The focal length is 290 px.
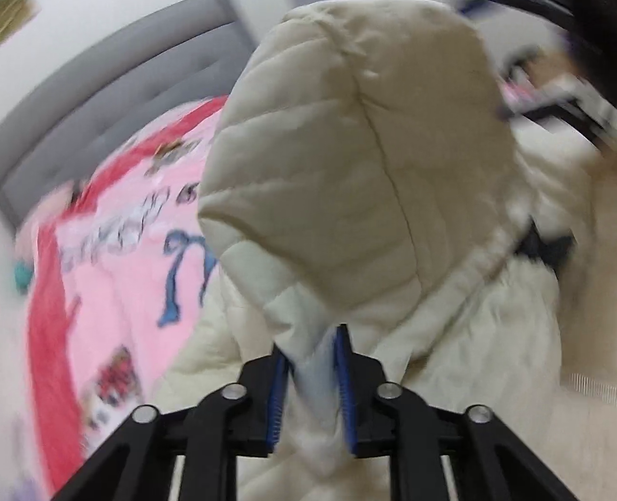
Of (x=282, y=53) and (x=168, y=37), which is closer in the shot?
(x=282, y=53)

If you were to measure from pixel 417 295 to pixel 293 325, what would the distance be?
0.081 metres

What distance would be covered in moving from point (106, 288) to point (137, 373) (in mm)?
217

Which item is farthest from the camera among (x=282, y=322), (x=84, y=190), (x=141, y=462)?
(x=84, y=190)

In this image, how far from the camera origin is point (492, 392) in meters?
0.127

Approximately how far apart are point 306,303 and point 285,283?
0.42 inches

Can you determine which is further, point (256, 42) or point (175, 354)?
point (256, 42)

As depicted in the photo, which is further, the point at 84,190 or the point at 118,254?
the point at 84,190

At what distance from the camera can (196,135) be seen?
0.793 metres

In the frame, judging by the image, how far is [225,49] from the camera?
1.224 meters

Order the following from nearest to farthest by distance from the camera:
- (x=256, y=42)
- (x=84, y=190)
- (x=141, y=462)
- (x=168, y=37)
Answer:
(x=141, y=462)
(x=84, y=190)
(x=168, y=37)
(x=256, y=42)

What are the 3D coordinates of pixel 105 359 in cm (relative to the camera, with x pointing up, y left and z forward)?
(-12.9, 25.1, 28.0)

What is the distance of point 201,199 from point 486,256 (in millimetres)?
170

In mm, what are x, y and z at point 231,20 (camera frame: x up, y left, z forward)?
(1254, 423, 1196)

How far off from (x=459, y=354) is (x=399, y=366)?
44mm

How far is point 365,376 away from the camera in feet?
0.279

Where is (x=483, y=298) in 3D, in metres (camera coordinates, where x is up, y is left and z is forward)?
(-0.031, -0.116, 0.169)

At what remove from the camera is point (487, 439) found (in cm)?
5.2

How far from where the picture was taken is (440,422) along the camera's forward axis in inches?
2.56

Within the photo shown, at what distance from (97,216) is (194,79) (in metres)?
0.883

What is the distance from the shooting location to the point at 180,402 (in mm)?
166

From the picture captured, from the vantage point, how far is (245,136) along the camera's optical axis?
0.321 ft

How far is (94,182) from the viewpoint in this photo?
2.665 ft
